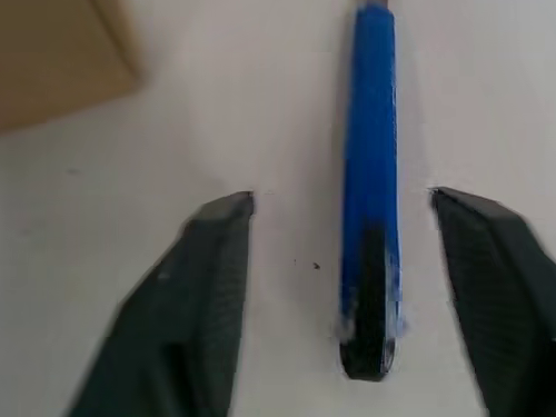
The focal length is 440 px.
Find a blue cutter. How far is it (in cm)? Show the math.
Location: (373, 155)
Edge pixels: (344, 165), (396, 165)
Span in the image = 396 − 344 = 52 px
True span ≈ 1.5 cm
Distance = focal length × true span / span in the image = 440 × 1.5 / 52 = 12.7 cm
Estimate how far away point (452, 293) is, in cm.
9.2
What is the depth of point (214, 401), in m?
0.068
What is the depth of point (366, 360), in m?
0.100
